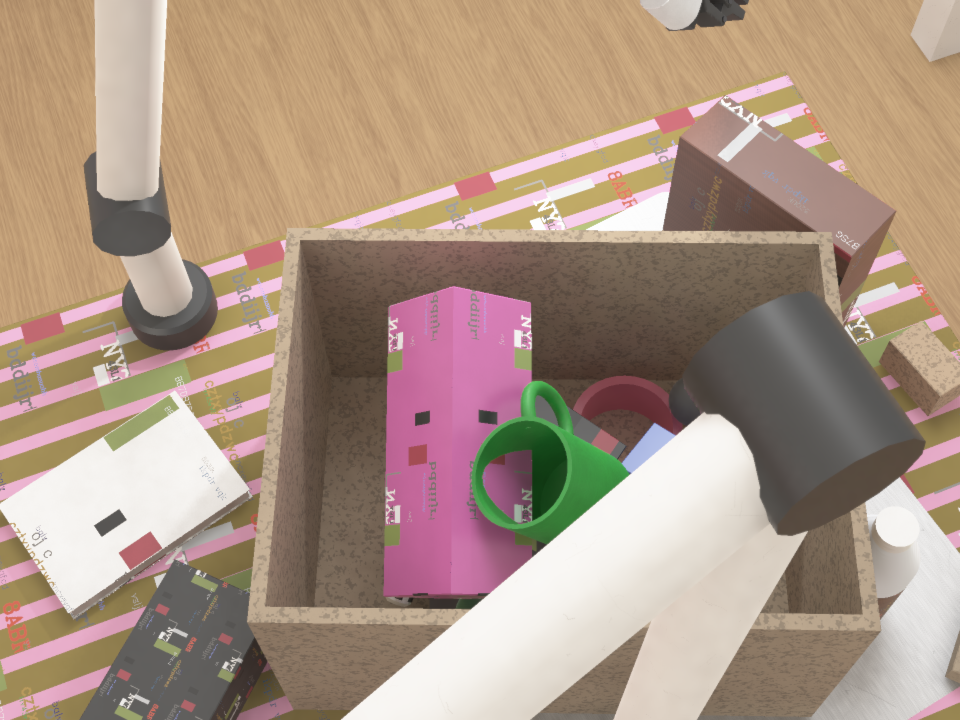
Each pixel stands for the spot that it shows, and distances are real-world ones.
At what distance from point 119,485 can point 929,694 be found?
0.670 m

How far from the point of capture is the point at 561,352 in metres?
1.148

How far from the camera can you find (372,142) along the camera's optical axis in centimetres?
210.5

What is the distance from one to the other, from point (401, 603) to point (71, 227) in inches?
47.10

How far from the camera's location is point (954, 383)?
3.752 feet

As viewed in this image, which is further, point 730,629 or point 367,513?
point 367,513

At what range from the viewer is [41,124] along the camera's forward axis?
2130mm

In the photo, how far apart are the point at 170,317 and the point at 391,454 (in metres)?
0.335

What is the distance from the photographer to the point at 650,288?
1055mm

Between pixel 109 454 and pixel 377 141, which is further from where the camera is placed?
pixel 377 141

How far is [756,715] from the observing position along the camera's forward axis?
41.39 inches

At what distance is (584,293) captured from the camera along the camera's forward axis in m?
1.064

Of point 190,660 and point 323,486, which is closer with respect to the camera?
point 190,660

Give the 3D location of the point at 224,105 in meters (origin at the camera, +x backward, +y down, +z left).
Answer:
(-2.144, -0.399, 0.401)

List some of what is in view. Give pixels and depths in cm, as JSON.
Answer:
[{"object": "box", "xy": [923, 368], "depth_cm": 115.1}]

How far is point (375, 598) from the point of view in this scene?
3.605 feet

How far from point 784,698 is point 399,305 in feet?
1.326

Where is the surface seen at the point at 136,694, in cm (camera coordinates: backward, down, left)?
(-100.3, 24.5, 25.2)
